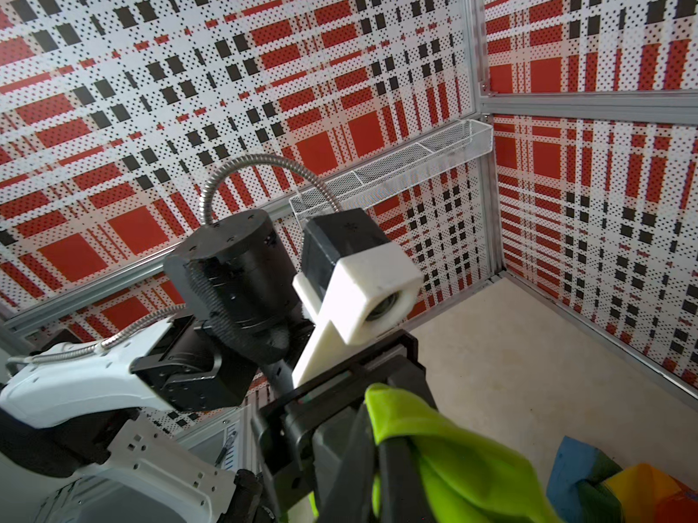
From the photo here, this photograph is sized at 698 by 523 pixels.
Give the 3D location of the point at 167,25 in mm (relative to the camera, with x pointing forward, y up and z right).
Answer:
(482, 346, -279)

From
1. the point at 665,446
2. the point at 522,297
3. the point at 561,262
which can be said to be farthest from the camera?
the point at 522,297

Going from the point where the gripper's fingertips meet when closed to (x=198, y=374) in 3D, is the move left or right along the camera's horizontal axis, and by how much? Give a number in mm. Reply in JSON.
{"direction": "left", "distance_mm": 118}

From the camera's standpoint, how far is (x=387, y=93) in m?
0.61

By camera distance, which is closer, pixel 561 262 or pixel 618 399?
pixel 618 399

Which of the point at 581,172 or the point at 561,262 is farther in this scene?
the point at 561,262

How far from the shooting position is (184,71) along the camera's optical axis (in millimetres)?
511

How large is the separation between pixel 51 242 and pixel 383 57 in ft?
2.26

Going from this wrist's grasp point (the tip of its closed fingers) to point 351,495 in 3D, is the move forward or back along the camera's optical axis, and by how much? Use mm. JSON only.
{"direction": "back", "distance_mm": 32}

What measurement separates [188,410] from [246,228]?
16.2 centimetres

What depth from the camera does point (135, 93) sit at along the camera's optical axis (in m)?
0.51

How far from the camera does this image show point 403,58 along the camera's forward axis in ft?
1.92

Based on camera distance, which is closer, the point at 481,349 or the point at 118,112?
the point at 118,112

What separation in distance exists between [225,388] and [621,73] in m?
0.62

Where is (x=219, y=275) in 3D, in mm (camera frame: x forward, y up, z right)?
(184, -8, -76)

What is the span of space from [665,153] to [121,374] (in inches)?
27.42

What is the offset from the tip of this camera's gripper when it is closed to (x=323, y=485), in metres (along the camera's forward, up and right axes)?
(0.047, -0.050, -0.021)

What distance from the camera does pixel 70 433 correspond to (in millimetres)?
346

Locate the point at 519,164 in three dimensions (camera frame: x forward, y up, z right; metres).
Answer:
(0.644, 0.214, 0.403)

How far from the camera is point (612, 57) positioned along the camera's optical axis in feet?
1.26

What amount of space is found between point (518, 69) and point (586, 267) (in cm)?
42.3

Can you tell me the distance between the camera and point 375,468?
7.0cm

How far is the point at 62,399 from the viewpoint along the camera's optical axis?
1.000 feet

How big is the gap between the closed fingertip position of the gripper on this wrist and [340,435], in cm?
4.5

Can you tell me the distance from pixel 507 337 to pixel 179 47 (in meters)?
0.84

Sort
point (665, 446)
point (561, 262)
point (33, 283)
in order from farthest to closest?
1. point (561, 262)
2. point (33, 283)
3. point (665, 446)

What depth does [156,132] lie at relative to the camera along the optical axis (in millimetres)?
538
